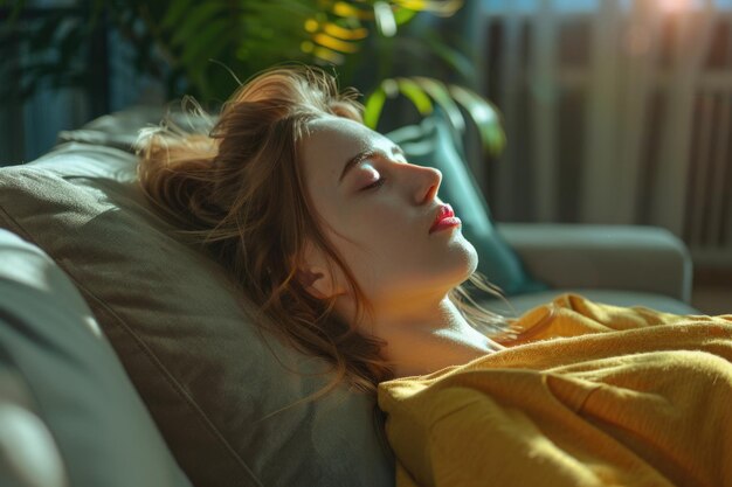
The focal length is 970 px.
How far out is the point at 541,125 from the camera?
328 cm

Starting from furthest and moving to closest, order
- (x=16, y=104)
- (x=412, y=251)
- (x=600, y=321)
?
(x=16, y=104) → (x=600, y=321) → (x=412, y=251)

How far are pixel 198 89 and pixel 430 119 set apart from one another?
64 centimetres

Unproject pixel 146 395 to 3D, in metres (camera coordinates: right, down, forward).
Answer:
(-0.21, 0.15, 0.93)

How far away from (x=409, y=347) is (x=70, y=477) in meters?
0.55

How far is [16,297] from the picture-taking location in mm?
743

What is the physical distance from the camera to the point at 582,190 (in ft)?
10.9

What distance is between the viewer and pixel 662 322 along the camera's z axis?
4.27ft

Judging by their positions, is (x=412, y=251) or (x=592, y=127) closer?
(x=412, y=251)

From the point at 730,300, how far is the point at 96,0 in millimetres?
2192

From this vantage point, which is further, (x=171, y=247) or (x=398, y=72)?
(x=398, y=72)

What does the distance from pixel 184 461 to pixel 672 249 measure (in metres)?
1.36

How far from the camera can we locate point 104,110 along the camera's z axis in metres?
2.75

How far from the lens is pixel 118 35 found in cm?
303

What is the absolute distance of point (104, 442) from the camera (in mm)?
708

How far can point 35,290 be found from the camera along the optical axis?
2.55 feet

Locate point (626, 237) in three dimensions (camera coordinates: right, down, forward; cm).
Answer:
(56, -1, 208)

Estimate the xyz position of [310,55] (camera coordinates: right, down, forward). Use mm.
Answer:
(-131, -446, 2295)

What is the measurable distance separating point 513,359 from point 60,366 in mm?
508

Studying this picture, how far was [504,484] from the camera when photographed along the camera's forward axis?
0.83 metres

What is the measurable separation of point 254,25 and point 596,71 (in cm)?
143

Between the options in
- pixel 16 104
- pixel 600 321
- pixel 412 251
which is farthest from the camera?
pixel 16 104

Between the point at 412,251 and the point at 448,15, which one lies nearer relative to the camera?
the point at 412,251
